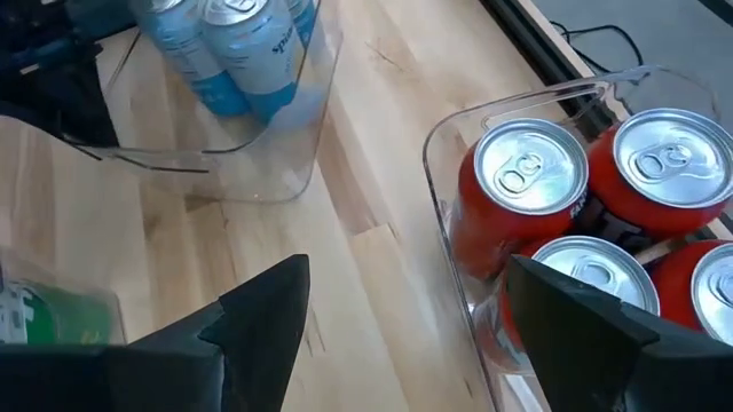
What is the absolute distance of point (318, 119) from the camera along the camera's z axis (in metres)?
0.373

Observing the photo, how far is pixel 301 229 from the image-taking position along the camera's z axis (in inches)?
12.92

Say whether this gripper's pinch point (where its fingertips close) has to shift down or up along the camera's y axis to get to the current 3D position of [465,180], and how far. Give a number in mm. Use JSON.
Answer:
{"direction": "up", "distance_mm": 32}

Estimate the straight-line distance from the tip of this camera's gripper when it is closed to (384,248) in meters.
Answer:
0.202

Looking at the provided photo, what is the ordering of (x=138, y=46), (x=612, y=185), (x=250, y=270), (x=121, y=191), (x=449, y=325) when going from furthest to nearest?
1. (x=138, y=46)
2. (x=121, y=191)
3. (x=250, y=270)
4. (x=449, y=325)
5. (x=612, y=185)

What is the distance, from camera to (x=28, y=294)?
23.9 centimetres

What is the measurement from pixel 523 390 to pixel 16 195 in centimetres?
51.4

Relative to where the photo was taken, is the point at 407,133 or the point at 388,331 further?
the point at 407,133

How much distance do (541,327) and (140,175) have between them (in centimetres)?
40.3

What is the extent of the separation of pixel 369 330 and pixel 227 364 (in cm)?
23.7

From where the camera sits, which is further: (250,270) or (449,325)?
(250,270)

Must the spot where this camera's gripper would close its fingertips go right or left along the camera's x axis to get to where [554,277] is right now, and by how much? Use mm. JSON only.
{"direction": "right", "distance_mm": 33}

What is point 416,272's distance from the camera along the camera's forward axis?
0.299 metres

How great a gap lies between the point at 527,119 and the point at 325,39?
295mm

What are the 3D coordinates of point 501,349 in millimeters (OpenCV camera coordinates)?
(71, 77, 202)

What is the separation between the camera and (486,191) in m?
0.183

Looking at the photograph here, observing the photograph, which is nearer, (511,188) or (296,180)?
(511,188)

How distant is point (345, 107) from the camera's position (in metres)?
0.375

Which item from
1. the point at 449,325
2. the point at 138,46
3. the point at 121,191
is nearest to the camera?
the point at 449,325

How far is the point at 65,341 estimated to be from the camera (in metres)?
0.258

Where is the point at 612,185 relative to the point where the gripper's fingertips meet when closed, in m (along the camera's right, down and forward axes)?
(0.106, -0.029, 0.070)

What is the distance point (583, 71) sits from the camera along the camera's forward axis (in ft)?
1.098

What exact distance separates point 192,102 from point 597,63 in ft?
4.827

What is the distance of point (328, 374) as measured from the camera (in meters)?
0.277

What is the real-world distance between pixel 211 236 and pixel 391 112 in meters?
0.204

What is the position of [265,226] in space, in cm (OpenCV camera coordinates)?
(-9.4, 1.7, 33.4)

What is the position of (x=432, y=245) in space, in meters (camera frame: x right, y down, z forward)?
(0.050, 0.031, 0.306)
